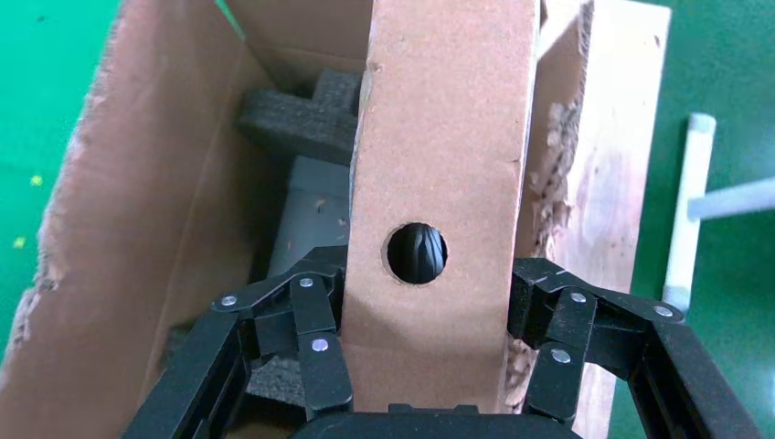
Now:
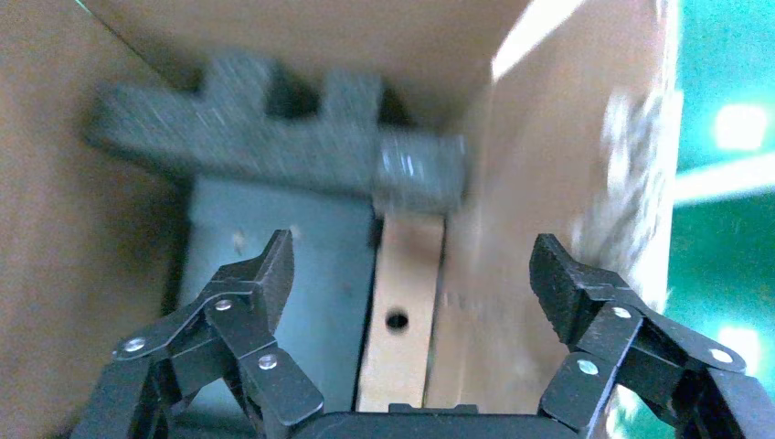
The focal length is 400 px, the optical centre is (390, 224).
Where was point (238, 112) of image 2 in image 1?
[334, 111]
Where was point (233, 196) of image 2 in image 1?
[319, 170]
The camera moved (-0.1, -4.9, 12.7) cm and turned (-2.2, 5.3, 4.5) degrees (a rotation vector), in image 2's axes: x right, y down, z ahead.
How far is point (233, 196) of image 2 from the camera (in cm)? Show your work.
Same point in image 1: (319, 170)
Lens distortion: small
Without the rotation = (319, 170) rotated by (2.2, -5.3, -4.5) degrees = (275, 160)
Disparity in x = 275 - 233 = 42 px
Pixels from centre = 275 - 390 = -115 px
Depth = (focal length · move right - pixels from centre · move ahead) / disparity = (400 · (-0.1) - (-115) · 12.7) / 42 = (-40 - (-1460.5)) / 42 = 1420.5 / 42 = 33.8 cm
